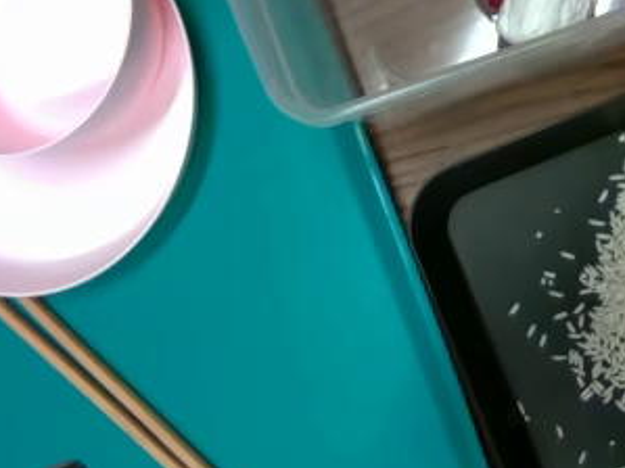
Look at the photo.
point (109, 53) depth (inches): 14
3D dist point (352, 159) to point (613, 352) (inches): 6
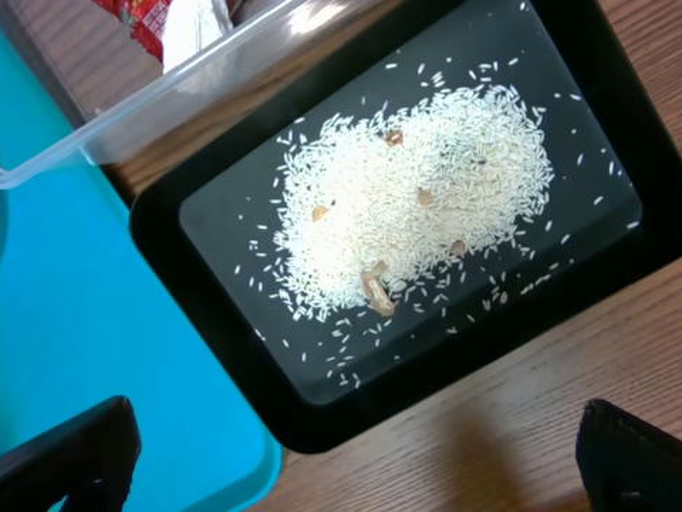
point (286, 458) depth (inches): 13
3D dist point (286, 458) to point (436, 329) (inches): 6
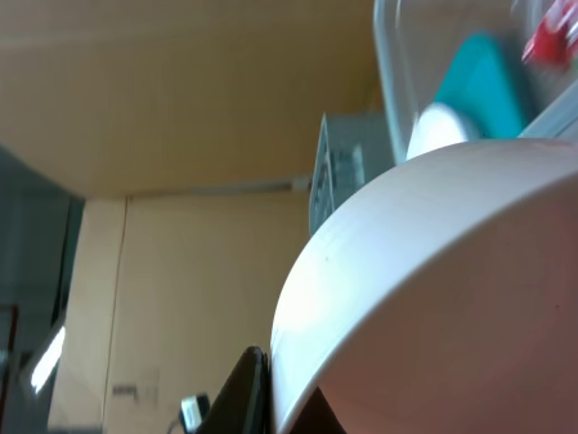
point (115, 249) depth (inches): 42
3D dist point (274, 63) to point (115, 249) (inches): 26
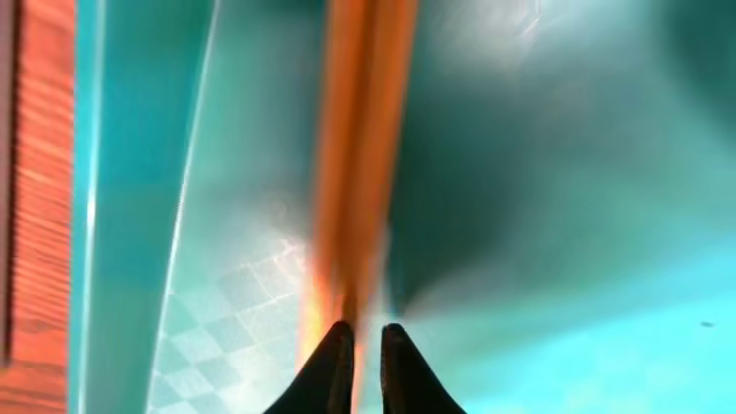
point (285, 328) depth (inches): 4
3D dist point (343, 238) to point (108, 115) (inches): 2
